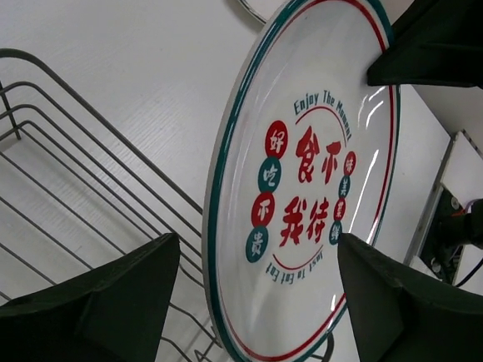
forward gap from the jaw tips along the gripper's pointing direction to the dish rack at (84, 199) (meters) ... 0.145
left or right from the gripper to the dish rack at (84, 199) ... left
